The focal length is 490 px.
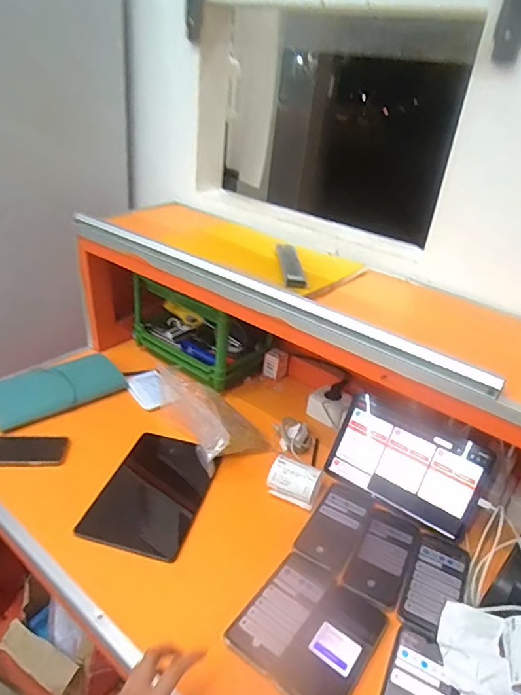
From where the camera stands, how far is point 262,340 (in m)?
1.151

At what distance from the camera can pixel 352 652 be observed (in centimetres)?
62.8

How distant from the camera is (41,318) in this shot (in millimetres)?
1451

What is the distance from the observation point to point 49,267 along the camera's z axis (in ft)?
4.746

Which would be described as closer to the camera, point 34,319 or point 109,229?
point 109,229

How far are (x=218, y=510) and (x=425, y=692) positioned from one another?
0.427 metres

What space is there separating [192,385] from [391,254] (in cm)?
48.8

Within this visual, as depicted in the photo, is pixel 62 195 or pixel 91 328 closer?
pixel 91 328

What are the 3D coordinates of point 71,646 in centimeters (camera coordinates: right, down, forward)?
(-44.1, 69.5, 114.5)

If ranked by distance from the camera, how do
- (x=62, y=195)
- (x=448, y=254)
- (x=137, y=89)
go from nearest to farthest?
(x=448, y=254) → (x=137, y=89) → (x=62, y=195)

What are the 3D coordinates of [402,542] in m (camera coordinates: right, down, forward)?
(0.227, 0.312, 0.789)

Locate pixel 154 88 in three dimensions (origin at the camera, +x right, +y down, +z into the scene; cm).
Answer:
(-29.0, -71.1, 134.9)

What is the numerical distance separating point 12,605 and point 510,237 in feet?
4.899

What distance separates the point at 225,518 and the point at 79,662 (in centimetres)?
55.0

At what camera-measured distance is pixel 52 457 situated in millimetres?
900

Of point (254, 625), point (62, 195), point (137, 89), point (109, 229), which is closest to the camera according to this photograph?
point (254, 625)

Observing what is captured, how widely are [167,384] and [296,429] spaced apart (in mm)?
280

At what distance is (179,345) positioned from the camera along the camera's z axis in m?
1.151

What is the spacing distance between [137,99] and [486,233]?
3.262ft

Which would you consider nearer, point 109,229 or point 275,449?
point 275,449

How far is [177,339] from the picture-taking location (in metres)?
1.157

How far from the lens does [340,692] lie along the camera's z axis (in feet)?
1.948

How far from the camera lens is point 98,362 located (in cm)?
114.8
